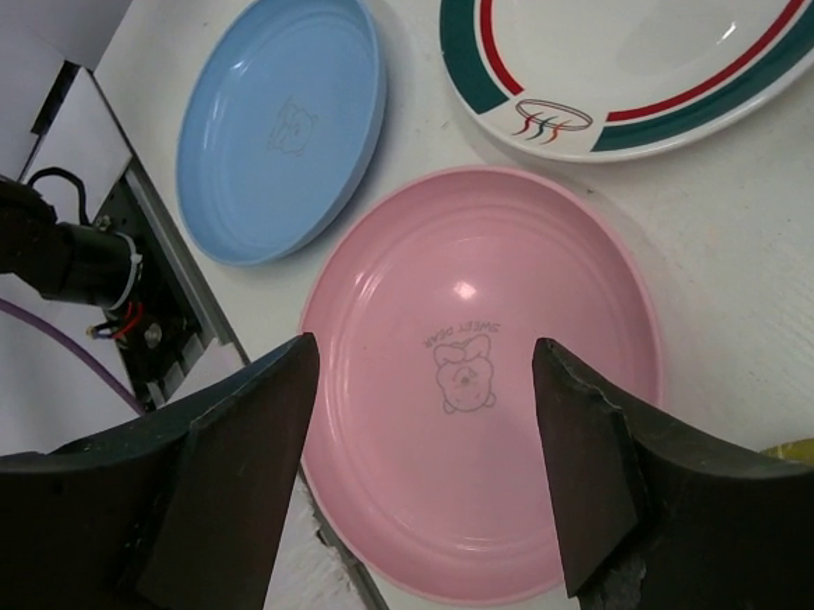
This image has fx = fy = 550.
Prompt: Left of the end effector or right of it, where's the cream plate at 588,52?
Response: right

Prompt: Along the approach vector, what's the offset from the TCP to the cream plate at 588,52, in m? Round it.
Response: 0.18

